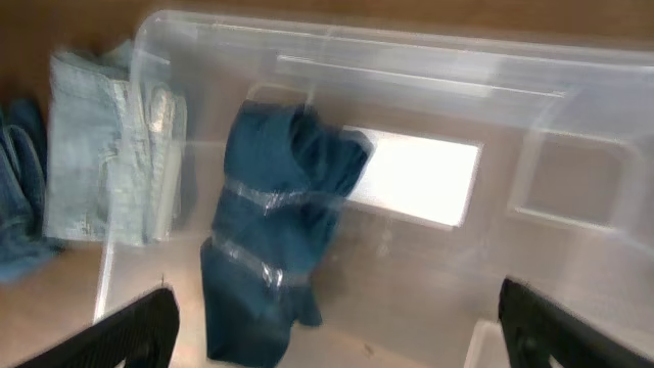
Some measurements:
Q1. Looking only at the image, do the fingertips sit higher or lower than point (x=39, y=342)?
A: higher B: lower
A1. A

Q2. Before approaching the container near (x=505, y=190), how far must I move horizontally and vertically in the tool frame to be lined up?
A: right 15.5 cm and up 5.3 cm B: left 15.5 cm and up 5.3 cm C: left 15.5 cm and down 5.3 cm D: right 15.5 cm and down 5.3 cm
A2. D

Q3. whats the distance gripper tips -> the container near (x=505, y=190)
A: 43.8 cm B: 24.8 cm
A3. B

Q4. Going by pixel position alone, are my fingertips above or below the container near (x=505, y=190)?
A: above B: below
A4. B

